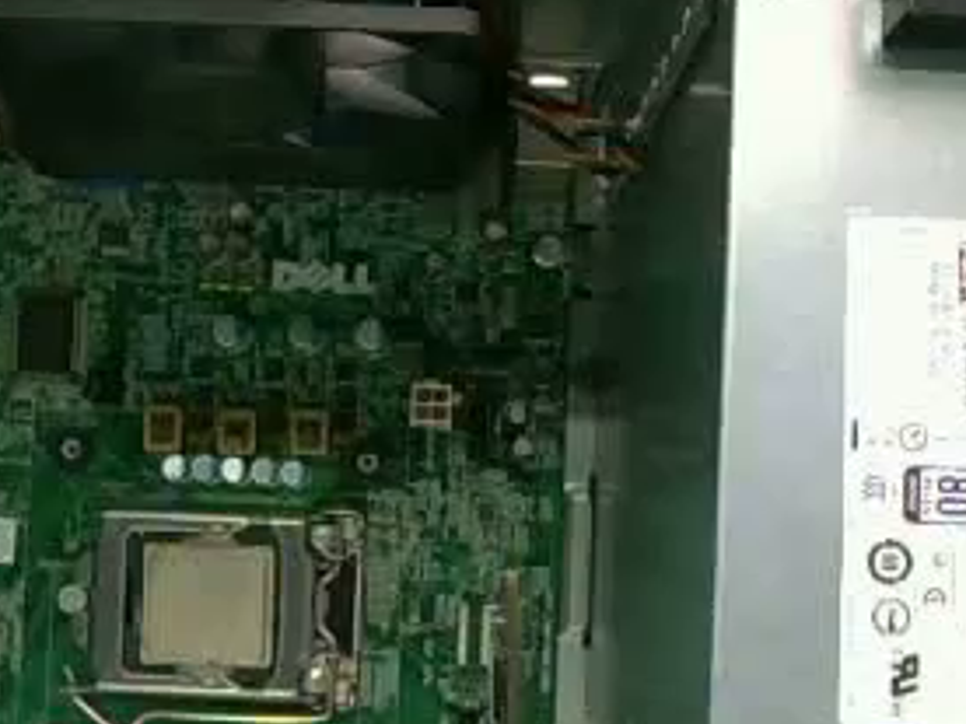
1. Estimate the actual length of the CPU socket located at (225,606). Use a full sentence.
The object referred to as the CPU socket located at (225,606) is roughly 2.6 inches long.
2. What's the minimum gripper opening that fits around the CPU socket located at (225,606)? Use a full sentence.
The real width of the CPU socket located at (225,606) is roughly 1.8 inches.
